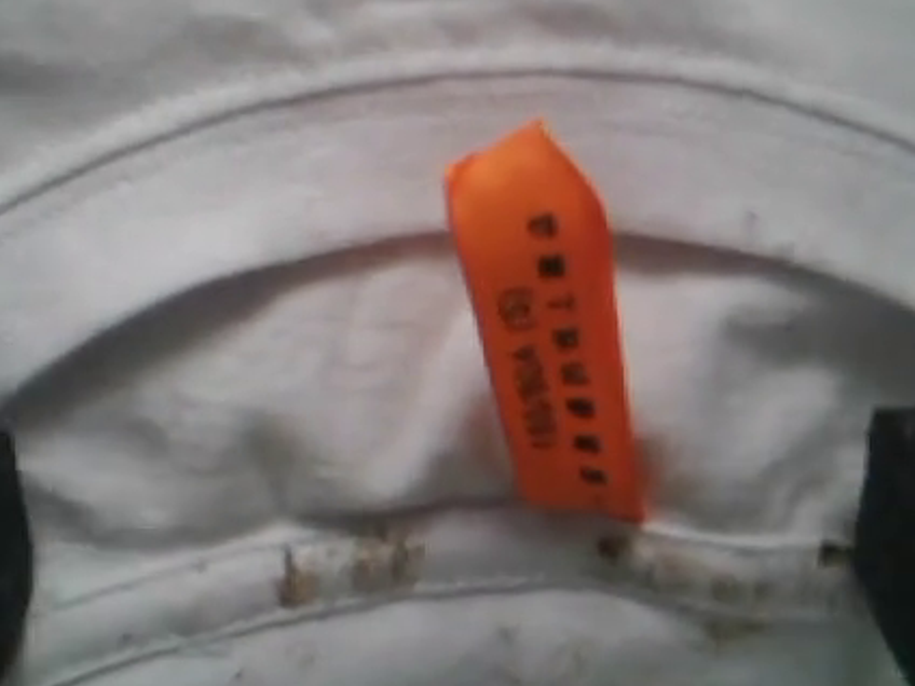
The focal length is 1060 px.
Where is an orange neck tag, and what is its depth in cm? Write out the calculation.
Position in the image: (551, 331)
Edges: (484, 348), (618, 314)
Size in the image = √((618 − 484)² + (348 − 314)²) = 138 px
Real size ≈ 1.4 cm
Depth = focal length × real size / size in the image = 1060 × 1.4 / 138 = 10.8 cm
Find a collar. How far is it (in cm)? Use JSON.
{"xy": [391, 566], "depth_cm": 12.4}
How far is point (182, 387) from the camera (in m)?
0.119
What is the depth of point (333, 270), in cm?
11.9
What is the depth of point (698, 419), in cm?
12.0
